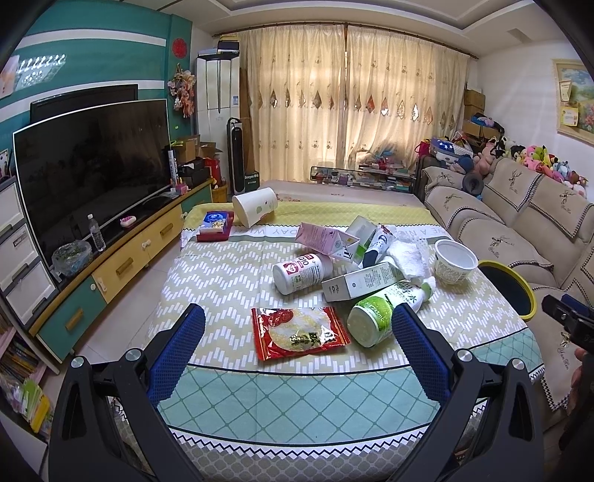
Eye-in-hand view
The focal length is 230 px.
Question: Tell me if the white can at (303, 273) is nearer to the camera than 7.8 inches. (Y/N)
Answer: N

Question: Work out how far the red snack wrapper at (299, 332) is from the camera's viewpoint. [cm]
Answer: 26.2 centimetres

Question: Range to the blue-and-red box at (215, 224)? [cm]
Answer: 46.9 centimetres

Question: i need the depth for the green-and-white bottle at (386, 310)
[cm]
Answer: 24.4 centimetres

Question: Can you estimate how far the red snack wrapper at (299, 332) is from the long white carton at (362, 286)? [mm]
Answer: 97 millimetres

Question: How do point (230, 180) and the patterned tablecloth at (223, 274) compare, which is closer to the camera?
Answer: the patterned tablecloth at (223, 274)

